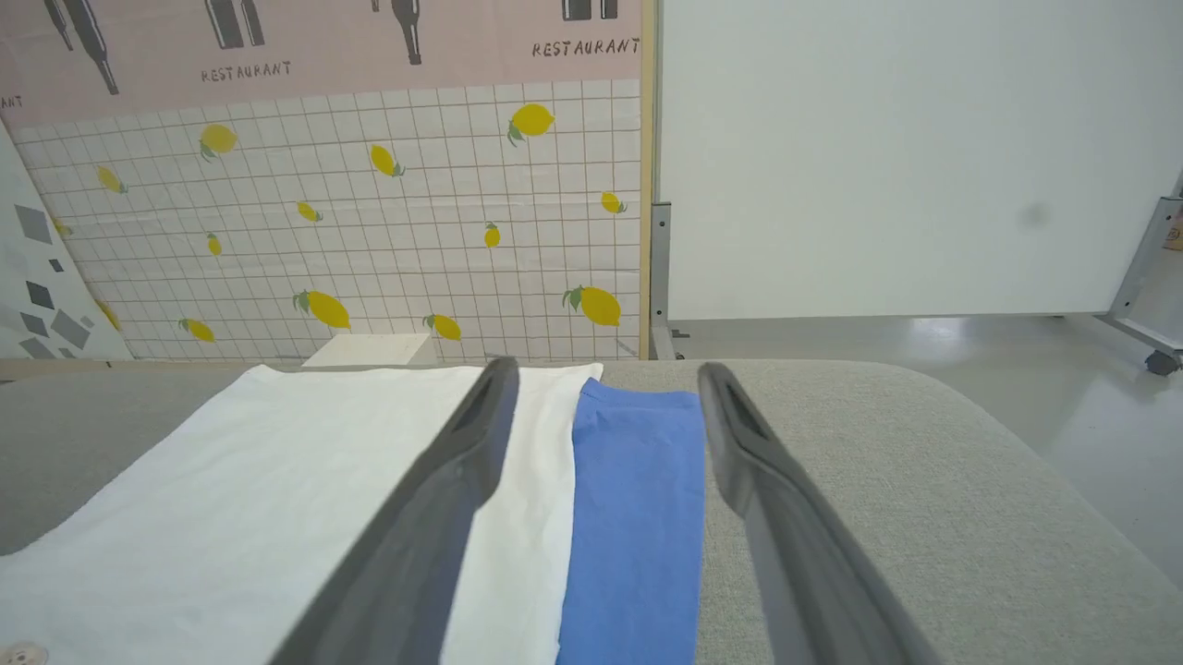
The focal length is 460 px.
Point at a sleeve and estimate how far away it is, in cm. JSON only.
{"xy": [637, 499], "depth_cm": 28.6}
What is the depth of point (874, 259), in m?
1.030
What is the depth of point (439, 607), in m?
0.068
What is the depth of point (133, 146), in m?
0.836
